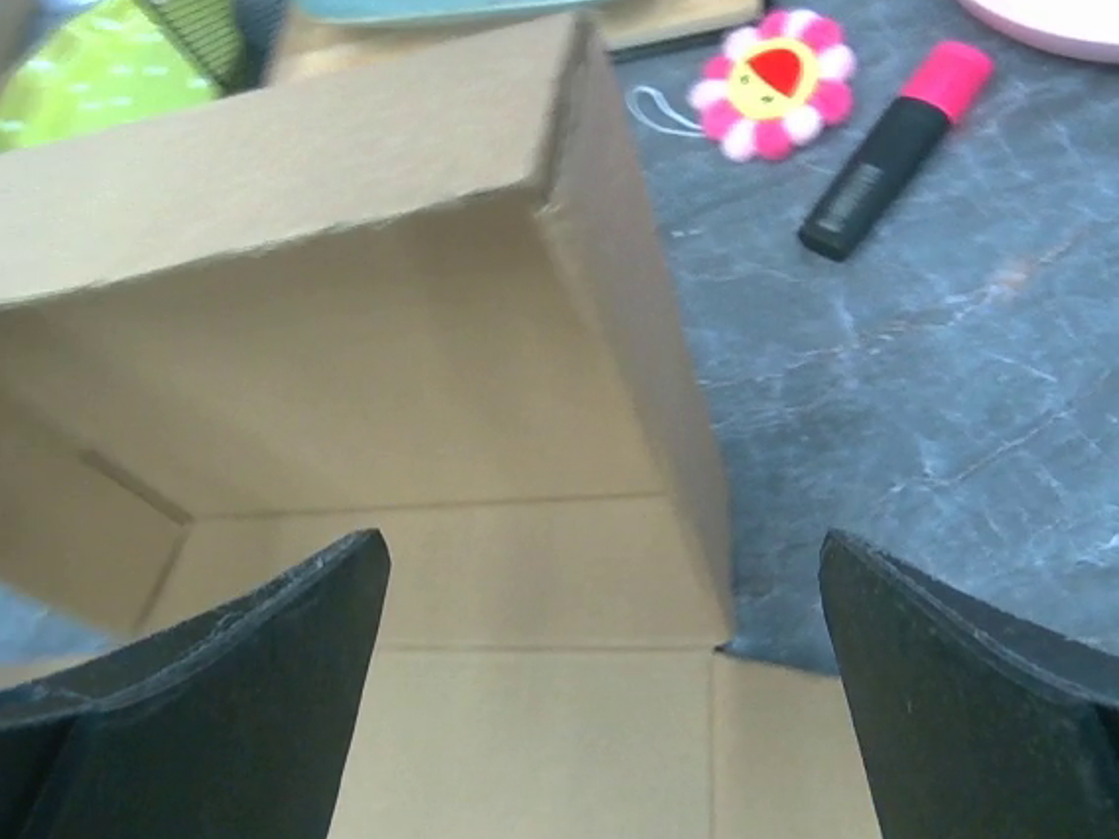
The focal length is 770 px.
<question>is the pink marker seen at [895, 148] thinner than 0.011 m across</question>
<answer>no</answer>
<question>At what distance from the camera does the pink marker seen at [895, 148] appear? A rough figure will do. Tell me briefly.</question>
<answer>From the lens, the pink marker seen at [895, 148] is about 30 cm away.</answer>
